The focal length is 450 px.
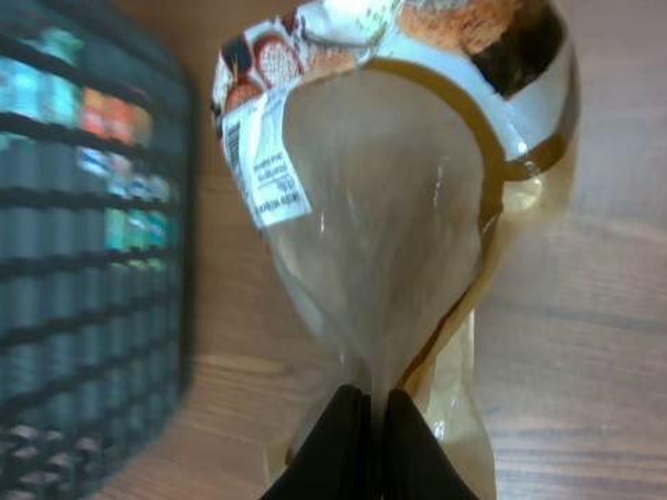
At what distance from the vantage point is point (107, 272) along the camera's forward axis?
31.2cm

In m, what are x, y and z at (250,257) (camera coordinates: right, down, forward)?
(-0.074, 0.007, 0.418)

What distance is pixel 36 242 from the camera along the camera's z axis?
0.847 ft

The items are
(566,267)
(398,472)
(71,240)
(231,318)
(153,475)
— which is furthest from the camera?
(153,475)

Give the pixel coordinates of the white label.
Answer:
[267, 165]

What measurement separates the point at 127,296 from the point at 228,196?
0.131 m

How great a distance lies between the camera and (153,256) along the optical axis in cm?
36.1

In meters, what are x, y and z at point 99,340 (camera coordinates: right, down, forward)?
(-0.154, 0.060, 0.311)

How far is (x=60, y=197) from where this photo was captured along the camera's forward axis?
0.885 feet

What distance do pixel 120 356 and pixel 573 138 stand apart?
369mm

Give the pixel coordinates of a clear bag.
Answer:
(385, 209)

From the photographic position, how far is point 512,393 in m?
0.354

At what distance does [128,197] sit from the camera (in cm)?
32.6

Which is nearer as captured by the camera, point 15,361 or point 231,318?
point 15,361

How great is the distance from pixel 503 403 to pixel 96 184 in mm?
338

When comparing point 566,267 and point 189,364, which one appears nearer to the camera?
point 566,267

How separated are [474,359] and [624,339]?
0.115 metres

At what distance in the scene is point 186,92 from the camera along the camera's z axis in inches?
15.96

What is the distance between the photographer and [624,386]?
0.327 meters
